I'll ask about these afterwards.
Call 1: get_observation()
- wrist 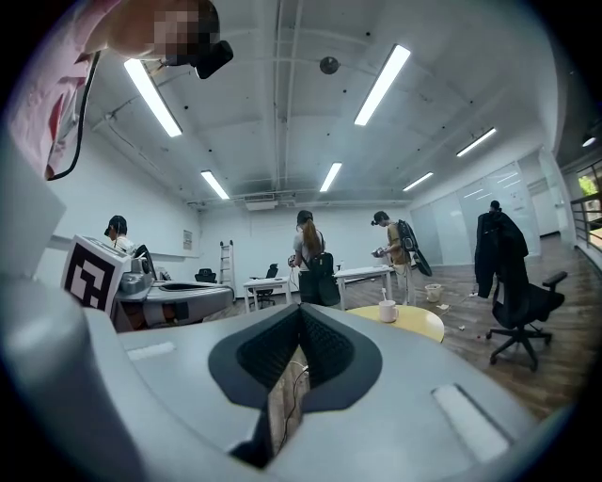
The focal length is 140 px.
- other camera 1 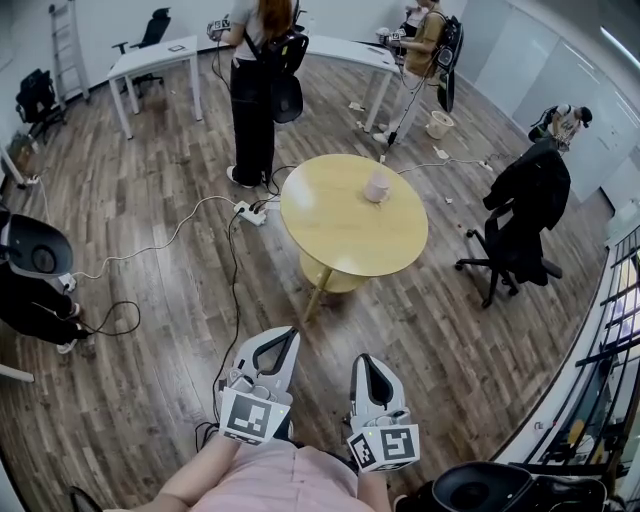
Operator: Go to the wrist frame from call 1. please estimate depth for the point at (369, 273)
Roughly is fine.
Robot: The point at (369, 273) lies at roughly 7 feet from the camera.
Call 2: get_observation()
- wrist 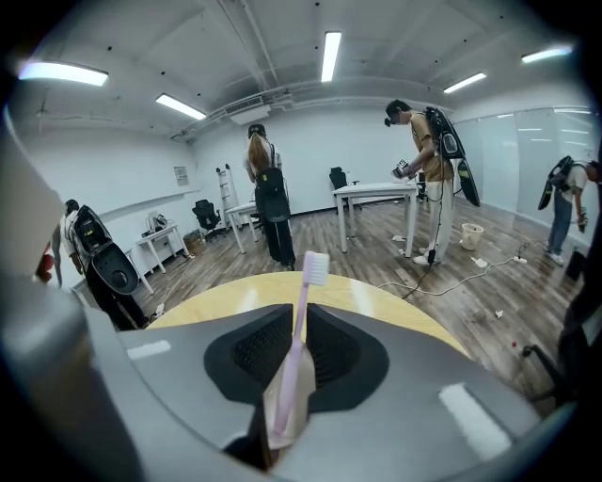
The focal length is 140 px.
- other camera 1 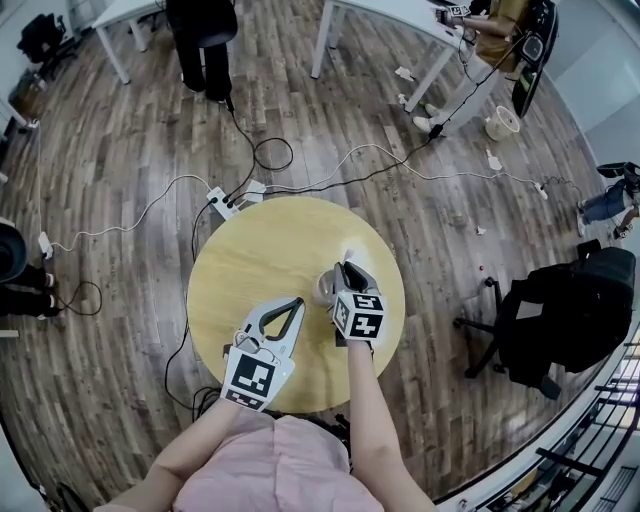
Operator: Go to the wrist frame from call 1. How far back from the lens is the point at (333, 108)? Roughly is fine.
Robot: The range from the camera to the point at (333, 108) is 7 feet.
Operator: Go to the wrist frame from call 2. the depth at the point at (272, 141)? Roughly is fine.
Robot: The distance from the camera to the point at (272, 141) is 10 feet.
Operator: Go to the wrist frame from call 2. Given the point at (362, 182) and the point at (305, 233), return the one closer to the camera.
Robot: Between the point at (305, 233) and the point at (362, 182), the nearer to the camera turns out to be the point at (305, 233).
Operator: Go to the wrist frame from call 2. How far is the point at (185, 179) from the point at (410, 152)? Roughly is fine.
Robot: Measured in 3D, the distance from the point at (185, 179) to the point at (410, 152) is 20 feet.
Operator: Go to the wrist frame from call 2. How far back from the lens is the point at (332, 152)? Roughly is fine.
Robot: Looking through the camera, the point at (332, 152) is about 11 feet away.
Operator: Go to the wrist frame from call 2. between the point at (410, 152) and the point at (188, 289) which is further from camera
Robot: Between the point at (410, 152) and the point at (188, 289), the more distant from the lens is the point at (410, 152).
